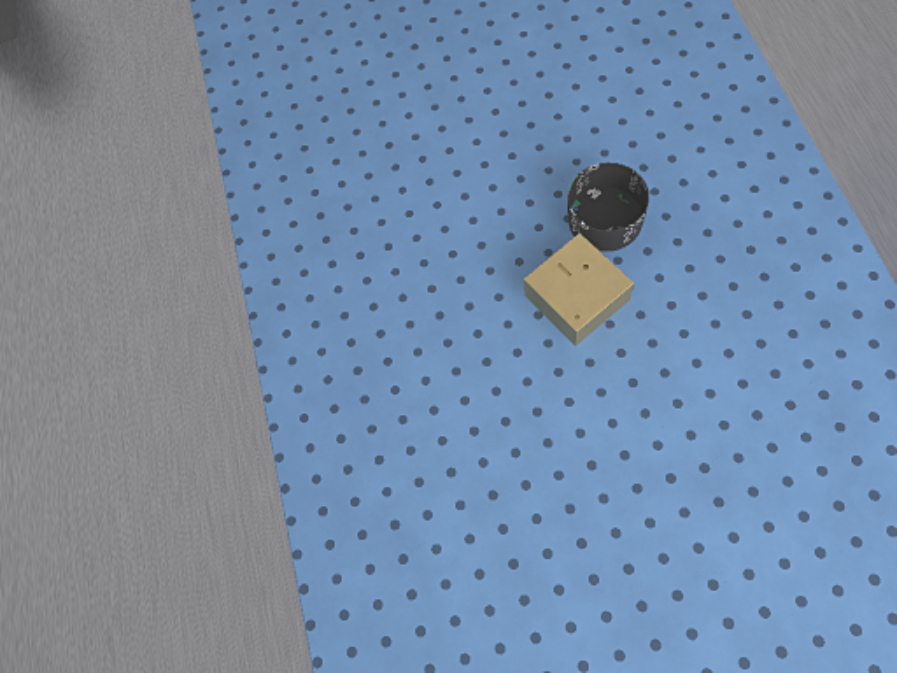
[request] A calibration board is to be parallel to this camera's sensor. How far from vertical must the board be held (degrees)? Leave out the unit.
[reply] 67
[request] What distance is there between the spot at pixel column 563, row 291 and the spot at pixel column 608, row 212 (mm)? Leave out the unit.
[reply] 132
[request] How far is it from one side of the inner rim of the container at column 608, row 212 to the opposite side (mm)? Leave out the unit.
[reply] 83
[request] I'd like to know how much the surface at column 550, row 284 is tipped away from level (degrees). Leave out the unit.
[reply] 0
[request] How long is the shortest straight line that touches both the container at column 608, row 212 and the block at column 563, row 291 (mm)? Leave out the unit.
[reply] 8
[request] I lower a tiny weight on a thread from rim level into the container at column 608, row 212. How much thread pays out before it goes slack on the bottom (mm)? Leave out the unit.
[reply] 44
